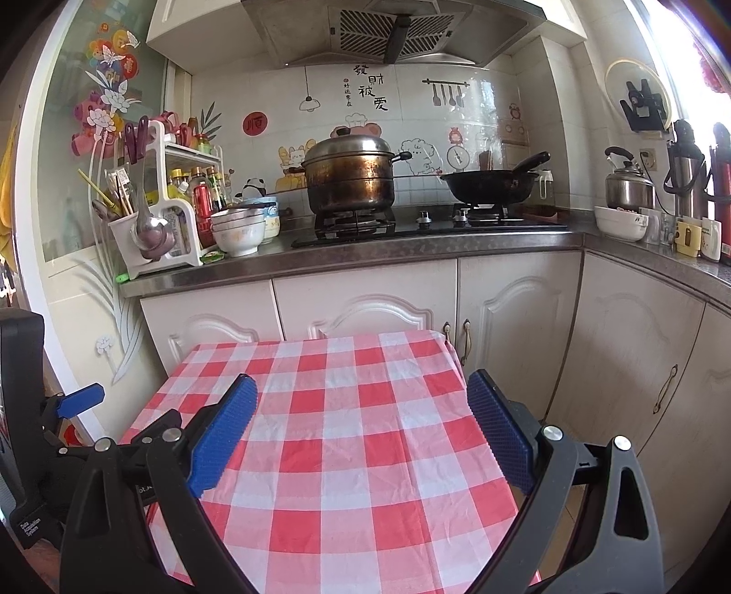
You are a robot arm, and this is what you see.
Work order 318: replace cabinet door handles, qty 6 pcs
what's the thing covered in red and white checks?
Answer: It's a table with a checkered tablecloth over it.
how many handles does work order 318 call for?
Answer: Work order 318 calls for 6 pcs.
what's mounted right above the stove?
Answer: a metal range hood
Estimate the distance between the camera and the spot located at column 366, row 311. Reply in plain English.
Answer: Its depth is about 62.3 centimetres.
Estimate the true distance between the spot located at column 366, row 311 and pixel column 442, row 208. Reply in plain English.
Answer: roughly 65.2 centimetres
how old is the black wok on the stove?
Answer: can't tell from a photo
